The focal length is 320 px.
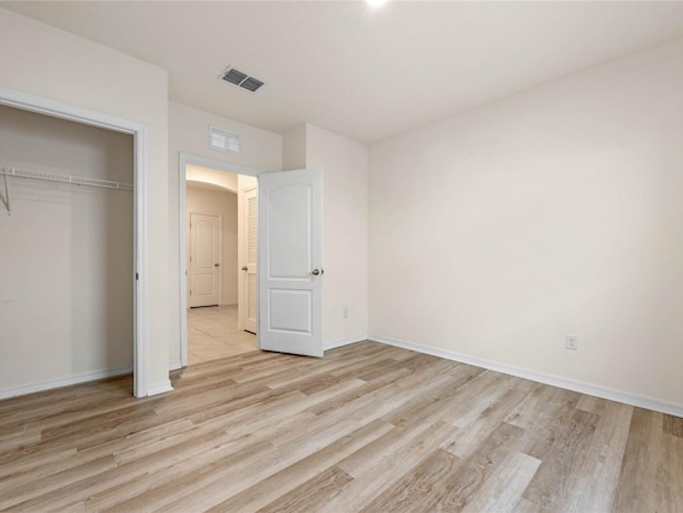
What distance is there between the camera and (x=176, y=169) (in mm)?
3346

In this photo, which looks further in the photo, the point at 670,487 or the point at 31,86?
the point at 31,86

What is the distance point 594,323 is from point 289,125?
147 inches

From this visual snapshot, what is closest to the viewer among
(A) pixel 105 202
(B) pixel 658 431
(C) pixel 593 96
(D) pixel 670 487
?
(D) pixel 670 487

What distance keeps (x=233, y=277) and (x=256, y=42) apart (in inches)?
265

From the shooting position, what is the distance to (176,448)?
1.90 metres

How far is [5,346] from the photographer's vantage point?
2595 millimetres

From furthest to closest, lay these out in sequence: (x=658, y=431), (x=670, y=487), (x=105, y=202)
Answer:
(x=105, y=202), (x=658, y=431), (x=670, y=487)

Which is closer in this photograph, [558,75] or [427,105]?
[558,75]

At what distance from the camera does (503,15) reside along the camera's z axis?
2072mm

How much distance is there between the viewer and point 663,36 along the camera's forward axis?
2226 mm

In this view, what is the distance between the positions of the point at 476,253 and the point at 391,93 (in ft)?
6.06

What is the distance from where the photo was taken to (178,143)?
132 inches

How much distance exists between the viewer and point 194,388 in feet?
9.11

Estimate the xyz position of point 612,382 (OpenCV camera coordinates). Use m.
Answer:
(2.19, 1.01, 2.49)

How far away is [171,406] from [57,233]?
1.82m

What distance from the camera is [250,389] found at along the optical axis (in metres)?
2.75

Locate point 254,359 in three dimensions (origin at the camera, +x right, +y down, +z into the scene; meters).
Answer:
(-0.97, 1.15, 3.58)

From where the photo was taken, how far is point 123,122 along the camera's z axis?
8.28ft

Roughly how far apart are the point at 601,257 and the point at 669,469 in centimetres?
148

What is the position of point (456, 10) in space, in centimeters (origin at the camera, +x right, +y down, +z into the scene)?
(75, -160, 204)

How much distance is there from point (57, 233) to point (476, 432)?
12.1 ft
